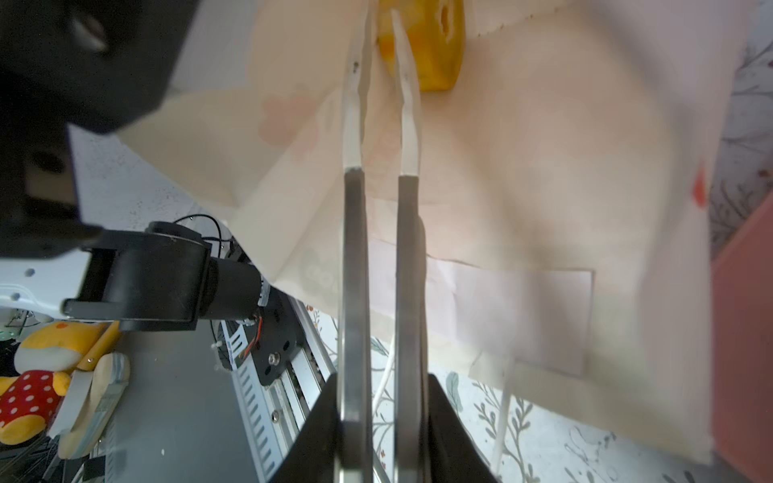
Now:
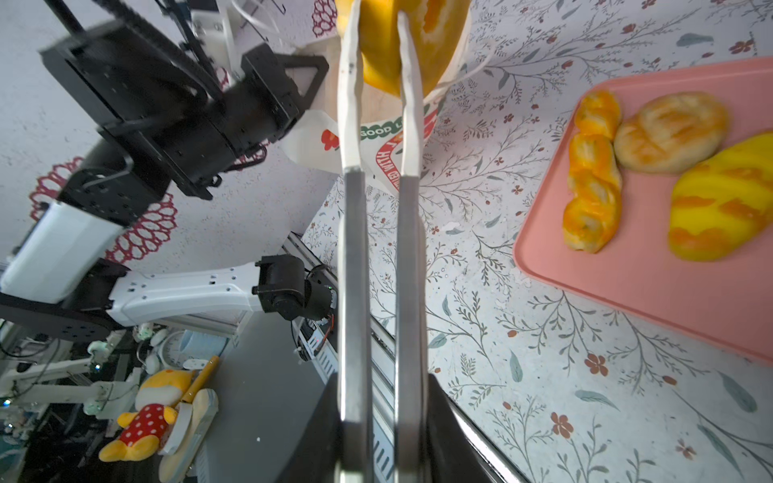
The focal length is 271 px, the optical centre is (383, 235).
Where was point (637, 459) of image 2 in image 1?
out of view
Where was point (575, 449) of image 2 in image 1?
out of view
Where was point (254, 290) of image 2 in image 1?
[67, 302]
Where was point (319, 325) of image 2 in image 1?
[243, 325]
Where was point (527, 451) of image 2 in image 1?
out of view
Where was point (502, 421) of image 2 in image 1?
out of view
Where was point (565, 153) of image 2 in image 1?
out of view
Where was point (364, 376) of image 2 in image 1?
moved
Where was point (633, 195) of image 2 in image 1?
out of view
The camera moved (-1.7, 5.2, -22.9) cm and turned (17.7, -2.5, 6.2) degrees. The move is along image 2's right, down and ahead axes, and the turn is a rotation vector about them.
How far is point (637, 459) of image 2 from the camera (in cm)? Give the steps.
Match in image 1: out of view, so can't triangulate
Depth ≈ 21.9 cm
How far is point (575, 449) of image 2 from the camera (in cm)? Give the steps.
Match in image 1: out of view, so can't triangulate
Depth ≈ 24.3 cm
